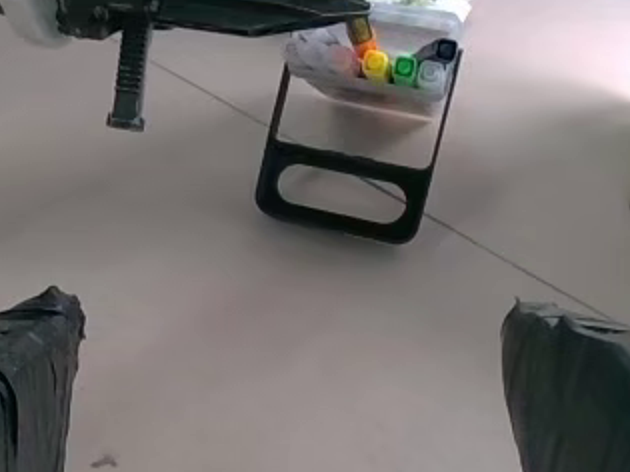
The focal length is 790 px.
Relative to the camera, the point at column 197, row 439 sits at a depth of 27.0cm.
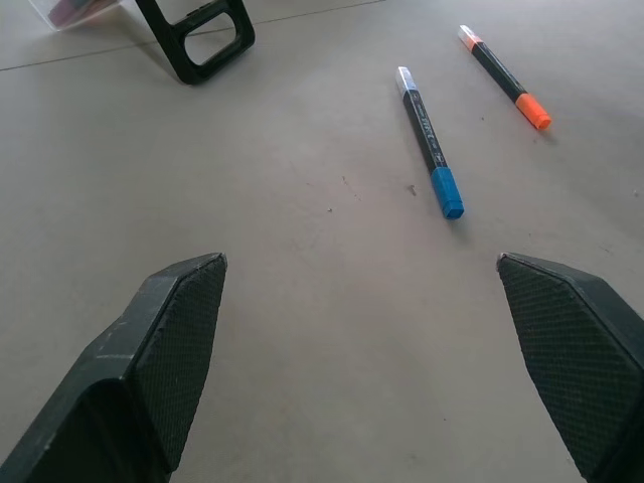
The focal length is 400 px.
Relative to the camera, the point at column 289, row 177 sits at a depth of 19.9cm.
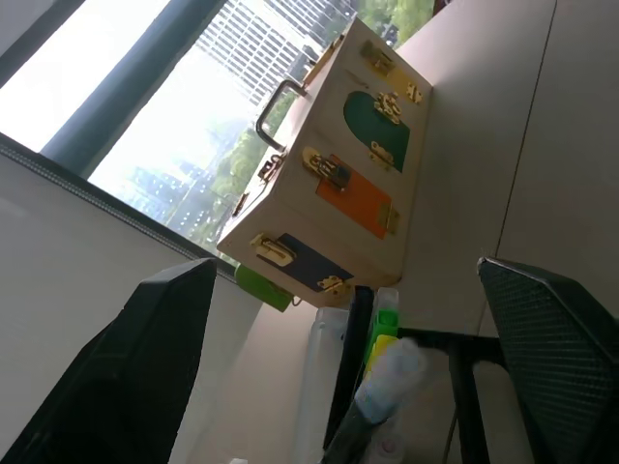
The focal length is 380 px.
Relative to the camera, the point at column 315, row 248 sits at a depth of 32.2cm.
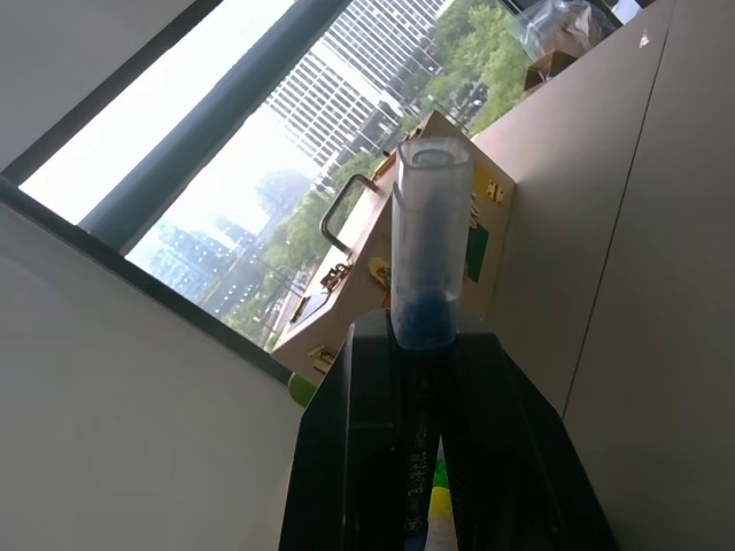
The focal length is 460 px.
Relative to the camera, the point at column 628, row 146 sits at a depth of 37.3cm.
